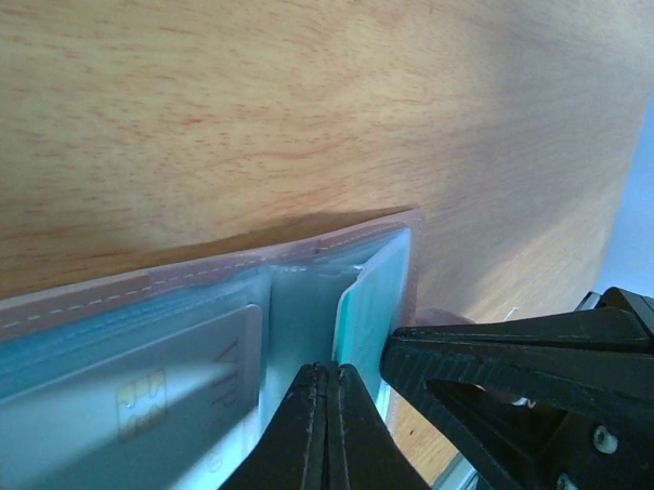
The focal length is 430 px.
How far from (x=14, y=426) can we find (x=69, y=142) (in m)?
0.04

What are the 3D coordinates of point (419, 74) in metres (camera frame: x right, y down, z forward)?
(0.028, -0.052, 0.129)

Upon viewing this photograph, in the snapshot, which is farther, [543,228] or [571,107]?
[543,228]

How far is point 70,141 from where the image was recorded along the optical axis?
64mm

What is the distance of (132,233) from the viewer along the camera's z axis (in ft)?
0.25

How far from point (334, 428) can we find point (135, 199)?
52 mm

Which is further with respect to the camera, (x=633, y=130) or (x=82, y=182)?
(x=633, y=130)

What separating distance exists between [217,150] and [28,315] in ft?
0.14

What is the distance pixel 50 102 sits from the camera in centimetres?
6.1

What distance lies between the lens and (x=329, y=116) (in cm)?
10.5

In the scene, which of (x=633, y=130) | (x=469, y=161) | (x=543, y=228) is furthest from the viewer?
(x=633, y=130)

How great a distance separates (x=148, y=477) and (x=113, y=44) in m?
0.08

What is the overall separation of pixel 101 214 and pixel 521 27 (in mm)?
179

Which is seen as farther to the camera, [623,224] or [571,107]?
[623,224]

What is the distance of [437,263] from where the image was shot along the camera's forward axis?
174 millimetres

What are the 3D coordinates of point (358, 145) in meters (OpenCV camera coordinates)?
(0.009, -0.027, 0.116)

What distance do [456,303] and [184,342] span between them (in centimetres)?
15.2

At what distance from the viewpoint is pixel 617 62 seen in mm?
316

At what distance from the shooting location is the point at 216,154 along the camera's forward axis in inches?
3.30

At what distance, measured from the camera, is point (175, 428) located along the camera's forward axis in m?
0.08

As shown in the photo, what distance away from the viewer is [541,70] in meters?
0.20

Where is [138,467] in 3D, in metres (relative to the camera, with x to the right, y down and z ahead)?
(-0.034, 0.040, 0.076)

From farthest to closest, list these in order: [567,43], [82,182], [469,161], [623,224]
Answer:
[623,224] → [567,43] → [469,161] → [82,182]
